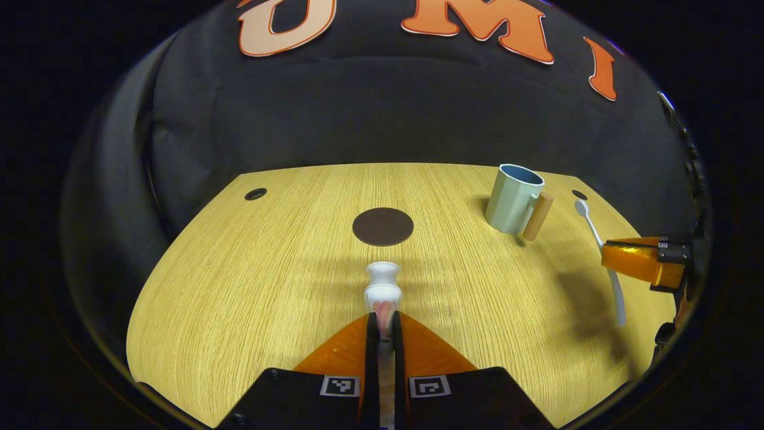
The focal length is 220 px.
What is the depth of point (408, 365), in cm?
8.5
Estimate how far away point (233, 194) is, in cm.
45.5
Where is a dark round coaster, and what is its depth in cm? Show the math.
Pixel: (383, 226)
Edge pixels: (352, 226), (413, 226)
Apparent span = 413 - 352 = 61 px
Real span: about 9.8 cm
Depth = focal length * real span / apparent span = 220 * 9.8 / 61 = 35.3 cm
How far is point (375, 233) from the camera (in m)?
0.34
